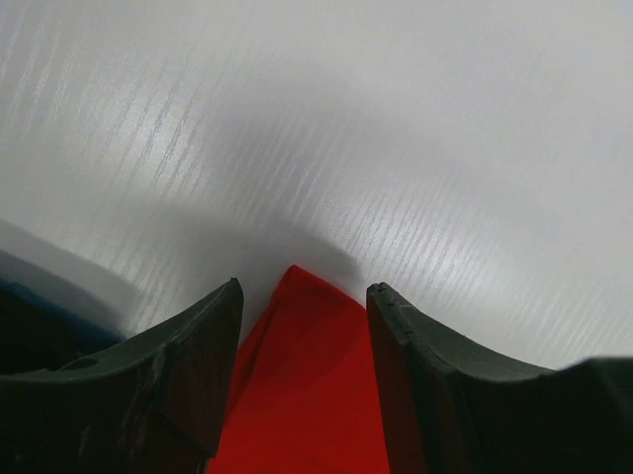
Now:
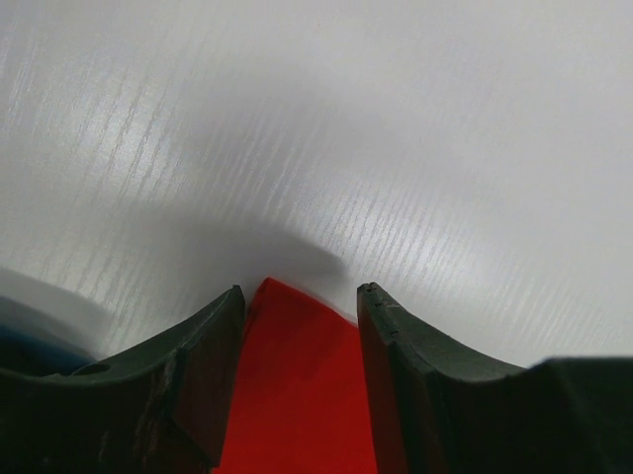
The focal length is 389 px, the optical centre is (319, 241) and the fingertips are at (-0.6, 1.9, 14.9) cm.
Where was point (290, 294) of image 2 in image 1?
[314, 284]
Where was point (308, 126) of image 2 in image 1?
[334, 127]
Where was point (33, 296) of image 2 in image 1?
[70, 270]
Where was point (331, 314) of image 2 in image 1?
[357, 307]
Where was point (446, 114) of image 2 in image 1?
[475, 115]
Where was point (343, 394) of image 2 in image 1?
[364, 389]
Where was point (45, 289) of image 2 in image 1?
[81, 264]
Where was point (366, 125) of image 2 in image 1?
[394, 126]
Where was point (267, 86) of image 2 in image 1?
[295, 89]
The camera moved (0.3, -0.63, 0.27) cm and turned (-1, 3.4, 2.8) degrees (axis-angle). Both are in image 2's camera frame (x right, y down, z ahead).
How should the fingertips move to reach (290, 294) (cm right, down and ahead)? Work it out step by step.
Match in image 1: (314, 284)
Lens distortion: small
With the camera's turn undone = (314, 284) rotated by (1, -3.4, -2.8) degrees = (293, 278)
Disparity in y = 278 - 294 = -16 px
Pixels from centre = 278 - 241 = 37 px
Depth = (focal length * move down - pixels from centre * move ahead) / disparity = (389 * (-0.63) - 37 * 0.27) / (-16) = (-245.07 - 9.99) / (-16) = -255.06 / (-16) = 15.9 cm
Right of the camera = (x - centre x) * depth / focal length = (290 - 319) * 15.9 / 389 = -1.2 cm
Down from the camera = (y - centre y) * depth / focal length = (294 - 241) * 15.9 / 389 = 2.2 cm
Offset = (right, down, depth) - fingertips = (-1.2, 2.2, 15.9) - (-0.6, 1.9, 14.9) = (-0.6, 0.3, 1.0) cm
Between the fingers? yes
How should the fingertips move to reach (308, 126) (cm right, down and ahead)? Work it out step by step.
Match in image 1: (334, 127)
Lens distortion: small
With the camera's turn undone = (334, 127) rotated by (1, -3.4, -2.8) degrees = (305, 120)
Disparity in y = 120 - 126 = -6 px, too small to triangulate
Depth by eye ~ 14.2 cm
Right of the camera = (x - centre x) * depth / focal length = (308 - 319) * 14.2 / 389 = -0.4 cm
Down from the camera = (y - centre y) * depth / focal length = (126 - 241) * 14.2 / 389 = -4.2 cm
Offset = (right, down, depth) - fingertips = (-0.4, -4.2, 14.2) - (-0.6, 1.9, 14.9) = (0.2, -6.1, -0.7) cm
Between the fingers? no
